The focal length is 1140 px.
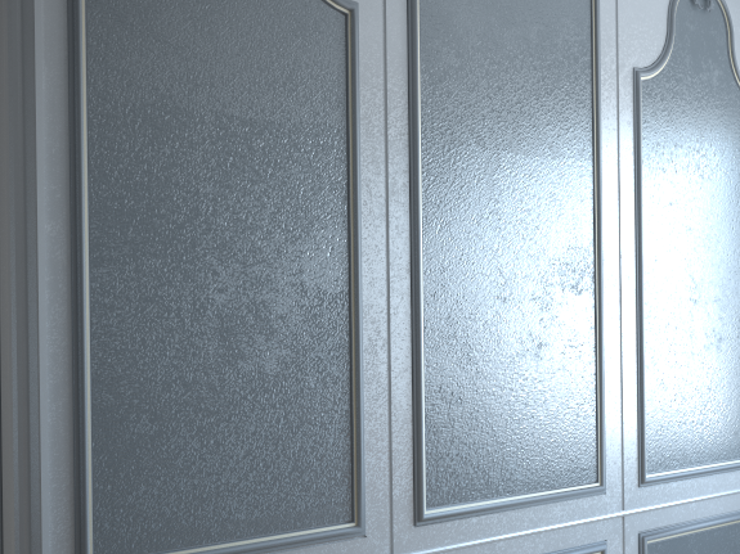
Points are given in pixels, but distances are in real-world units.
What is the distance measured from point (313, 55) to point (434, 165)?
1.62 feet

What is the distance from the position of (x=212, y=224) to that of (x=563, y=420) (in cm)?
140

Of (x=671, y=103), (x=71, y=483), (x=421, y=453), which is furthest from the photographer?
(x=671, y=103)

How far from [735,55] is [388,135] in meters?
1.79

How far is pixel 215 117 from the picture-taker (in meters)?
2.83

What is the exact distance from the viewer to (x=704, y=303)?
4.12 metres

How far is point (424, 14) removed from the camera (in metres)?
3.29

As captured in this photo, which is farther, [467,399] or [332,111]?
[467,399]

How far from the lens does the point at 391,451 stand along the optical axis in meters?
3.14

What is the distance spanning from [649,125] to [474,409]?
1282 millimetres

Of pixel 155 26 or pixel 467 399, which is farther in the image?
pixel 467 399

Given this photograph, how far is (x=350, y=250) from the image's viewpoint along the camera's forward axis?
308 cm

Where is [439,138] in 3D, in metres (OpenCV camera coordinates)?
(0.20, -0.40, 3.31)

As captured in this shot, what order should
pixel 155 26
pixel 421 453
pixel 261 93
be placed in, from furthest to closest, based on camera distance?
pixel 421 453, pixel 261 93, pixel 155 26

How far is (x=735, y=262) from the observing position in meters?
4.26

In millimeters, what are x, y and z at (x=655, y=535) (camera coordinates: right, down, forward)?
(990, 896, 3866)

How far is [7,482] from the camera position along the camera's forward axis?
2.52 meters

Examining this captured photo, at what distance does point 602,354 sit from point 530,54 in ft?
3.27

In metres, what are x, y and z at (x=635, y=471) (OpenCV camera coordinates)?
(0.91, 0.66, 3.83)

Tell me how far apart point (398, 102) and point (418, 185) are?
0.24m

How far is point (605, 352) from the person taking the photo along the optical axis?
148 inches

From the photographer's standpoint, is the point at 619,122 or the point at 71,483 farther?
the point at 619,122

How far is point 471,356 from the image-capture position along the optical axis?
3353mm
